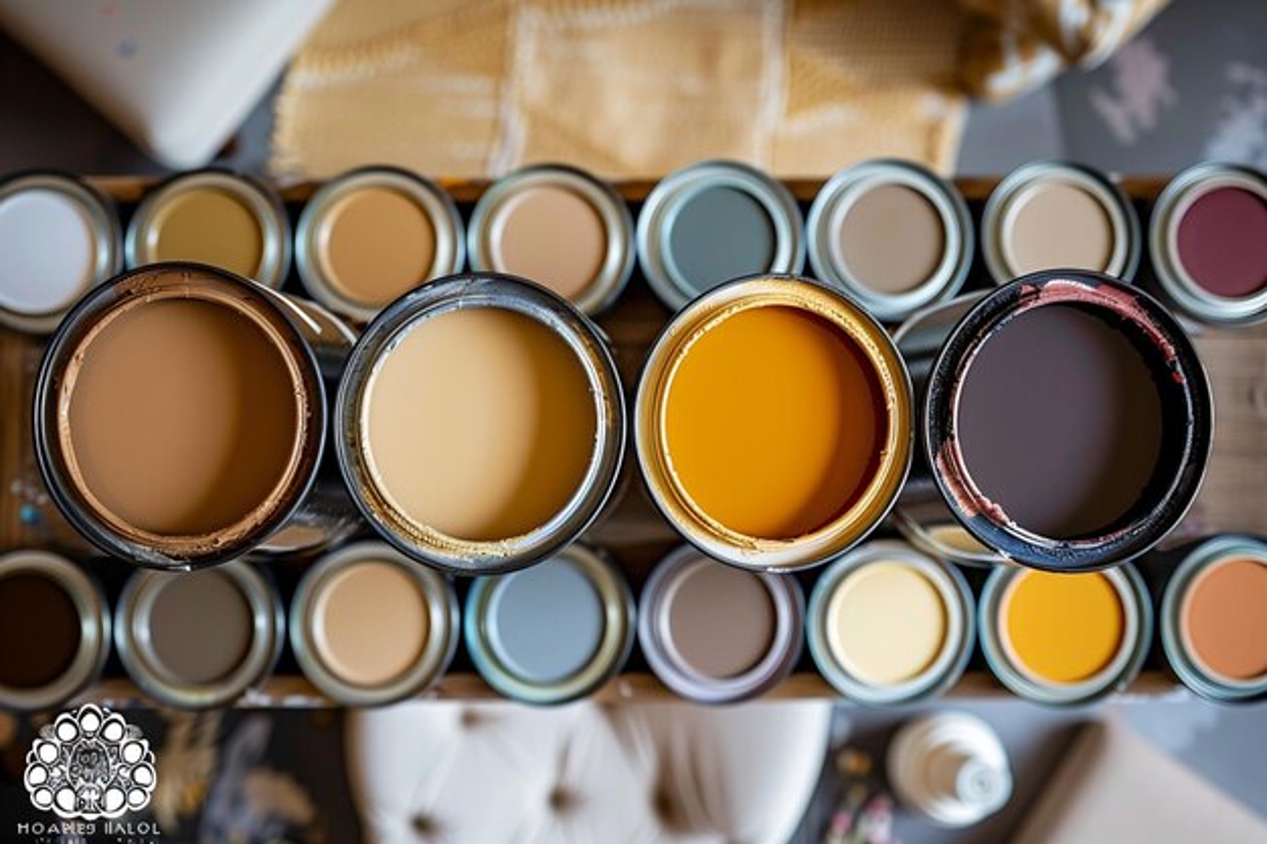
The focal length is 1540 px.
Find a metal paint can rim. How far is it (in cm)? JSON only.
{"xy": [134, 296], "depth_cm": 82.7}
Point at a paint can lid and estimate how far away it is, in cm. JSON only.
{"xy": [707, 213], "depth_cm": 104.0}
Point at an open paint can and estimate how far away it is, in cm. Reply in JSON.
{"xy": [181, 413], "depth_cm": 85.0}
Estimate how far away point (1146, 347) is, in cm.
83.4
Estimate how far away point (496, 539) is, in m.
0.83
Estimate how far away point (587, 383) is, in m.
0.84
